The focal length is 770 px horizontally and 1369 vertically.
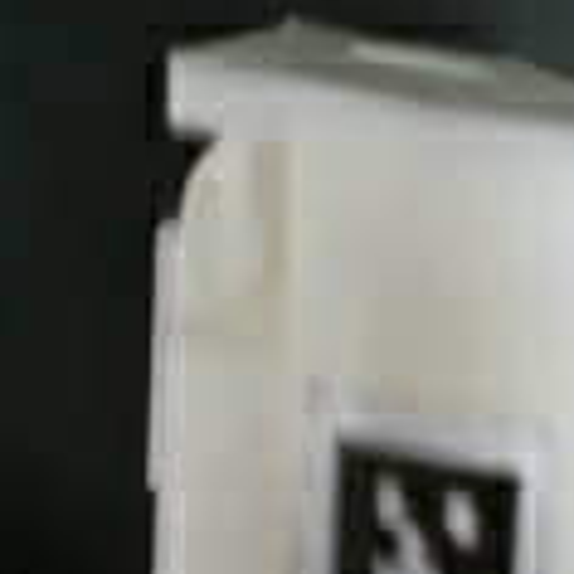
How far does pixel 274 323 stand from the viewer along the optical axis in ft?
0.376

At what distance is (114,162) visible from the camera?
217mm

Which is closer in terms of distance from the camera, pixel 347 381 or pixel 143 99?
pixel 347 381

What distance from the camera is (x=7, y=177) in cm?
21.9

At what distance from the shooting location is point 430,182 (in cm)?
10.9

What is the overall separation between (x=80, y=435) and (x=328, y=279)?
0.134 metres

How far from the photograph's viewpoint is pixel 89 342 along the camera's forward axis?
22.3 cm

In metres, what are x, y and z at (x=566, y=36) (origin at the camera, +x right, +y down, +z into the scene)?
(0.075, -0.038, 0.203)

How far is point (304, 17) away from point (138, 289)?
0.207 ft

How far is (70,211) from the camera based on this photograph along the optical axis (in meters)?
0.219

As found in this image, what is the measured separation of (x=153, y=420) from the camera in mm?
223

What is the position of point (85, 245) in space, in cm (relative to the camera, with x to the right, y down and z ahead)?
(-5.6, -0.6, 22.0)

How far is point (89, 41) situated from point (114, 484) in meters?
0.071

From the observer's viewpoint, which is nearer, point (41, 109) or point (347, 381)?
point (347, 381)

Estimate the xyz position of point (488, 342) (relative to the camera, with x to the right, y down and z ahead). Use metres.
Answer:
(0.029, 0.005, 0.110)

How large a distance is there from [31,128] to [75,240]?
0.067 feet

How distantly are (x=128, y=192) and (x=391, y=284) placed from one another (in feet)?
0.402

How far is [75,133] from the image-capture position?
21.7 cm

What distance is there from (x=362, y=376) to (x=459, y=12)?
0.111 m

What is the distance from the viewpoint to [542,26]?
203 millimetres
